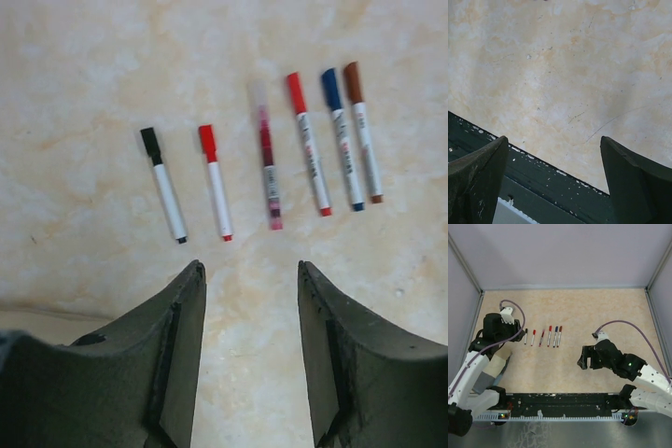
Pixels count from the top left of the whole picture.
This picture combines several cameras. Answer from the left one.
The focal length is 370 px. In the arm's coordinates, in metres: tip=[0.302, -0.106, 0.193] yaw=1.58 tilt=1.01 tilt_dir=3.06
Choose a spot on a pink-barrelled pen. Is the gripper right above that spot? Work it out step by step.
Pink-barrelled pen: at (267, 168)
Going straight down, the gripper lands at: (226, 272)
Offset right in the image: about 0.036 m
Offset up in the image: about 0.094 m
Image right, in the arm's axes = (cos(yaw), sin(yaw)) = (cos(1.58), sin(1.58)) = (-0.009, 1.000)
Image up, in the arm's axes = (-sin(yaw), cos(yaw)) = (-1.000, -0.009)
Move = offset right * image right + offset up * image up = 0.036 * (-0.009, 1.000) + 0.094 * (-1.000, -0.009) = (-0.094, 0.035) m
Target = tip + move = (0.302, -0.106) + (-0.094, 0.035) = (0.208, -0.071) m
Length of the move = sqrt((-0.094)^2 + 0.035^2) = 0.100 m
Lined up (within 0.02 m)? 0.100 >= 0.02, so no
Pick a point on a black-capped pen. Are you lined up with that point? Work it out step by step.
Black-capped pen: at (163, 185)
Going straight down, the gripper lands at: (226, 272)
Offset right in the image: about -0.056 m
Offset up in the image: about 0.075 m
Image right, in the arm's axes = (cos(yaw), sin(yaw)) = (cos(1.58), sin(1.58)) = (-0.009, 1.000)
Image up, in the arm's axes = (-sin(yaw), cos(yaw)) = (-1.000, -0.009)
Move = offset right * image right + offset up * image up = -0.056 * (-0.009, 1.000) + 0.075 * (-1.000, -0.009) = (-0.074, -0.057) m
Target = tip + move = (0.302, -0.106) + (-0.074, -0.057) = (0.228, -0.163) m
Length of the move = sqrt((-0.074)^2 + (-0.057)^2) = 0.093 m
Lined up (within 0.02 m)? 0.093 >= 0.02, so no
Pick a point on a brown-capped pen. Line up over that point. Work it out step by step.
Brown-capped pen: at (363, 131)
Going straight down, the gripper lands at: (226, 272)
Offset right in the image: about 0.131 m
Offset up in the image: about 0.136 m
Image right, in the arm's axes = (cos(yaw), sin(yaw)) = (cos(1.58), sin(1.58)) = (-0.009, 1.000)
Image up, in the arm's axes = (-sin(yaw), cos(yaw)) = (-1.000, -0.009)
Move = offset right * image right + offset up * image up = 0.131 * (-0.009, 1.000) + 0.136 * (-1.000, -0.009) = (-0.137, 0.130) m
Target = tip + move = (0.302, -0.106) + (-0.137, 0.130) = (0.165, 0.024) m
Length of the move = sqrt((-0.137)^2 + 0.130^2) = 0.189 m
Lined up before moving (within 0.02 m)? 0.189 >= 0.02, so no
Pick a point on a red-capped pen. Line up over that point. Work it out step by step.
Red-capped pen: at (216, 183)
Going straight down, the gripper lands at: (226, 272)
Offset right in the image: about -0.010 m
Offset up in the image: about 0.078 m
Image right, in the arm's axes = (cos(yaw), sin(yaw)) = (cos(1.58), sin(1.58)) = (-0.009, 1.000)
Image up, in the arm's axes = (-sin(yaw), cos(yaw)) = (-1.000, -0.009)
Move = offset right * image right + offset up * image up = -0.010 * (-0.009, 1.000) + 0.078 * (-1.000, -0.009) = (-0.078, -0.011) m
Target = tip + move = (0.302, -0.106) + (-0.078, -0.011) = (0.224, -0.117) m
Length of the move = sqrt((-0.078)^2 + (-0.011)^2) = 0.079 m
Lined up before moving (within 0.02 m)? 0.079 >= 0.02, so no
